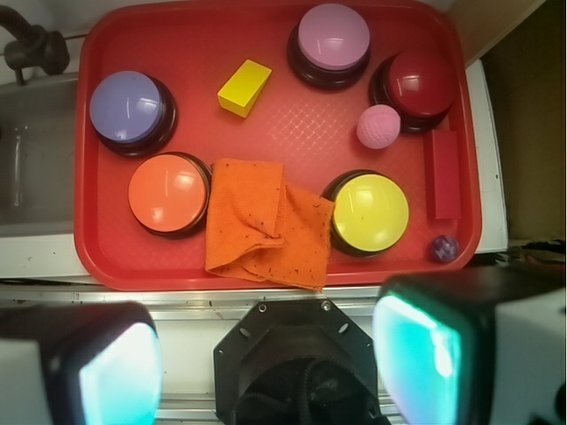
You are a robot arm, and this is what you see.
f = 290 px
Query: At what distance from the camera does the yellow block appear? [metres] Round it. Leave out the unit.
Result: 0.28
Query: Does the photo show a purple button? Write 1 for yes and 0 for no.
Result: 1
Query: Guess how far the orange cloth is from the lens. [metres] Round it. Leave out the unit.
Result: 0.26
